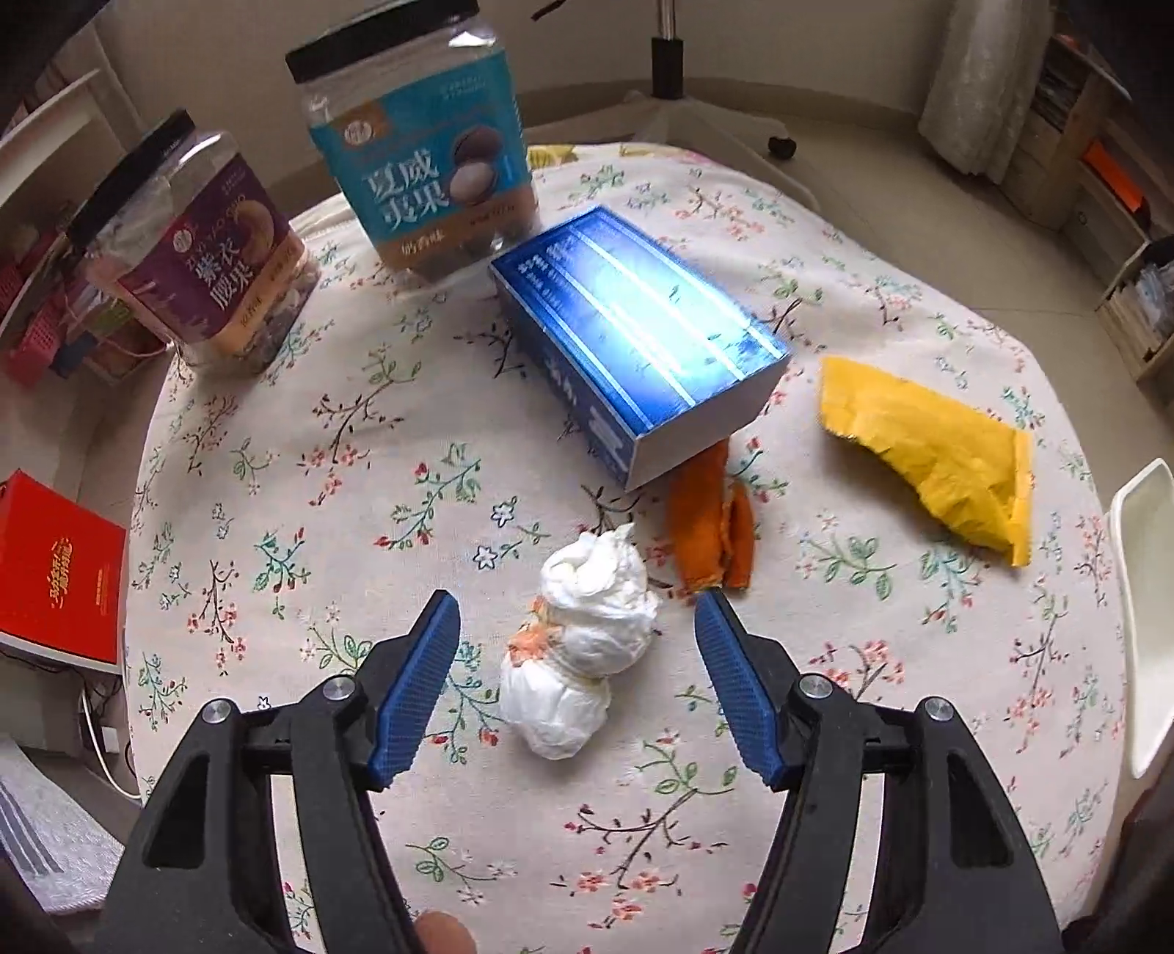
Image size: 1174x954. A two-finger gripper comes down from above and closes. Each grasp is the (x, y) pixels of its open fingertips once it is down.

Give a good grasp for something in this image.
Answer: [[505, 602], [660, 691]]

